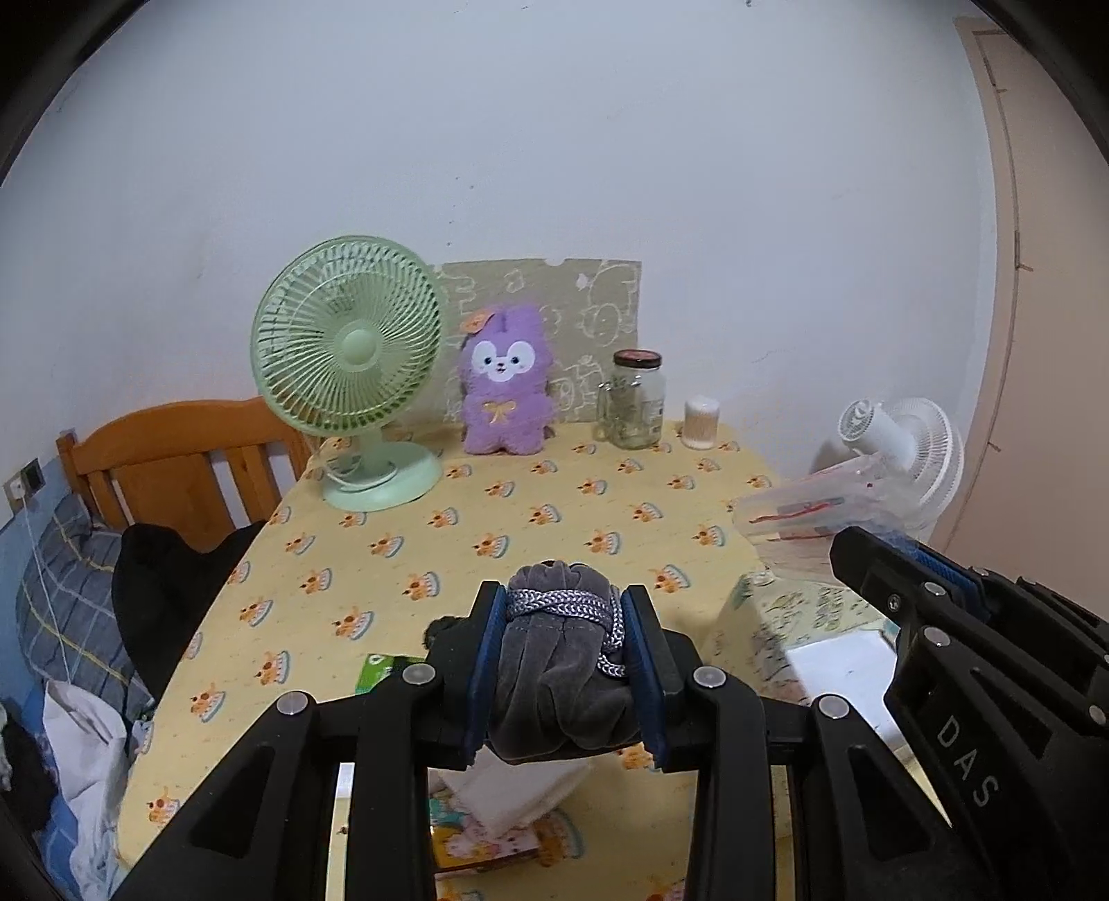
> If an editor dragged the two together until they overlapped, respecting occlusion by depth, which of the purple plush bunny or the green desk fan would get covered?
the purple plush bunny
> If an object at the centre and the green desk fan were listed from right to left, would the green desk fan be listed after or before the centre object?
after
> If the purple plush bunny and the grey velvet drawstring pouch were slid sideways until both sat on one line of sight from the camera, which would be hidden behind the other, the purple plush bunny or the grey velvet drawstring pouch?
the purple plush bunny
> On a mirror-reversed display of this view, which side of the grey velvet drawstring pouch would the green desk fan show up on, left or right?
right
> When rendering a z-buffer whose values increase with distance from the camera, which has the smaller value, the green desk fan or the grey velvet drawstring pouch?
the grey velvet drawstring pouch
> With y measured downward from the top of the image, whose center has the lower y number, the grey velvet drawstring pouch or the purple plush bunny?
the purple plush bunny
